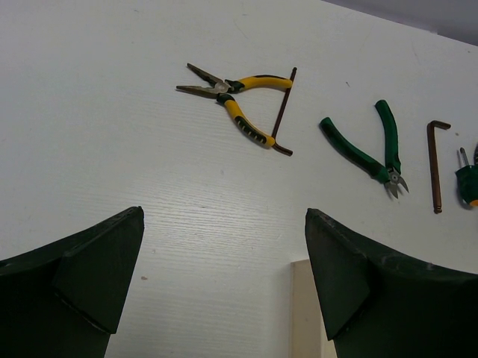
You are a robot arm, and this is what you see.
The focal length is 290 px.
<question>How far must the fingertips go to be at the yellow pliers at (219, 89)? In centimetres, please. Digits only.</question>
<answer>28.8</answer>
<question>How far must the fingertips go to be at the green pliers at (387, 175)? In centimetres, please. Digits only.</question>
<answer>34.1</answer>
